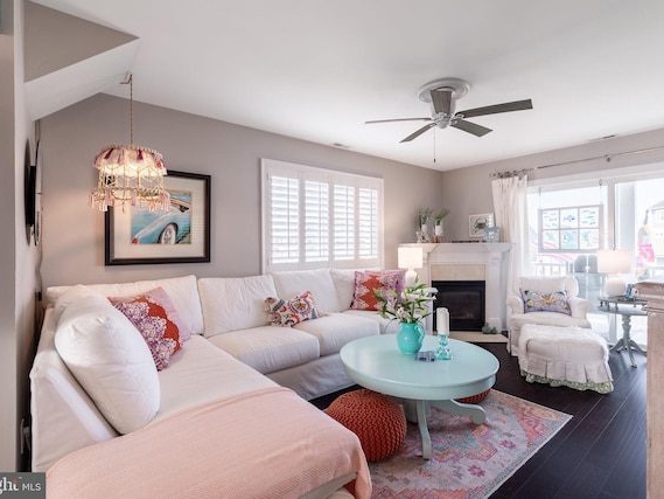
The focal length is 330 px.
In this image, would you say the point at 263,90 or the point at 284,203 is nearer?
the point at 263,90

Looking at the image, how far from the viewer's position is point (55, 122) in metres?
2.61

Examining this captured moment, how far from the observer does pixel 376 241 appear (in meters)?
4.83

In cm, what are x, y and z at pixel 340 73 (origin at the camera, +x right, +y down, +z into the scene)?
(6, -129, 245)

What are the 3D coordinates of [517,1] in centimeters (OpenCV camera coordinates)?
(96, -128, 171)

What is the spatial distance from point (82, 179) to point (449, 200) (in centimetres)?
499

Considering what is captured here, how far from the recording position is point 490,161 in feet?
16.7

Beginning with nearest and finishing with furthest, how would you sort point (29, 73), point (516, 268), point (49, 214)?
point (29, 73) → point (49, 214) → point (516, 268)

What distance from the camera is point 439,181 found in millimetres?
5771

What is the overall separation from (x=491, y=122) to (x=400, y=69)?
5.16ft

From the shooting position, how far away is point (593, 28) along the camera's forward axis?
192cm

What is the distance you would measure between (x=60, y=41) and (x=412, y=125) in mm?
2868

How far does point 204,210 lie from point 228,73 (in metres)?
1.33

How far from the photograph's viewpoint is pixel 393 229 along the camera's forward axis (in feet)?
16.7

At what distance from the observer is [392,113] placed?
10.5 feet

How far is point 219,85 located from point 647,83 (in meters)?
3.37

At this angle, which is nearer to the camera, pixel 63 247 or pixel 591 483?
pixel 591 483

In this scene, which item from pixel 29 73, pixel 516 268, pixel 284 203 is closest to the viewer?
pixel 29 73

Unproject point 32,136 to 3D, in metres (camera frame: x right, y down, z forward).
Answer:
(-1.94, -0.73, 2.21)

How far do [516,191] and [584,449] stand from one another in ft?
11.6

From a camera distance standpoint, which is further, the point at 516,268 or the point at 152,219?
the point at 516,268

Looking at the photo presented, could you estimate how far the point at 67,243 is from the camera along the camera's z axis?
8.73ft

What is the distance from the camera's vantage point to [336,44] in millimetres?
2111
